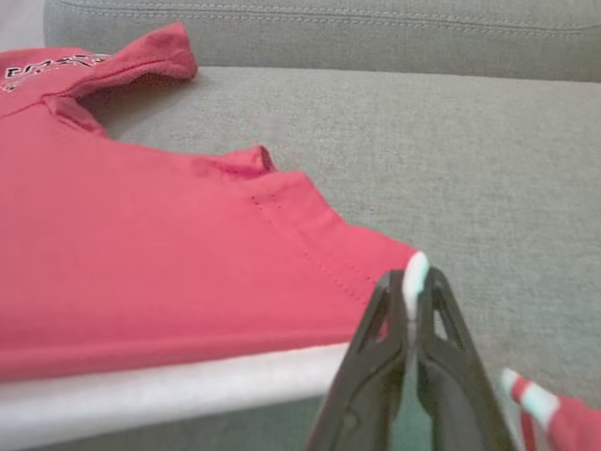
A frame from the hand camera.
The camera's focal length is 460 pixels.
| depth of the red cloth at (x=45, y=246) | 17.7 cm |
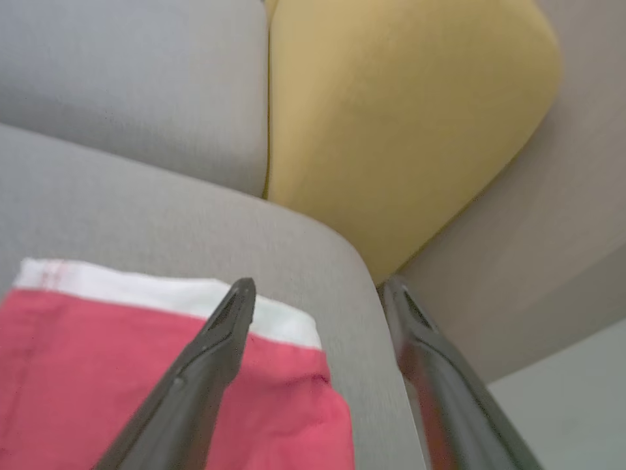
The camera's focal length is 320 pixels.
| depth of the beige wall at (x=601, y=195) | 38.6 cm |
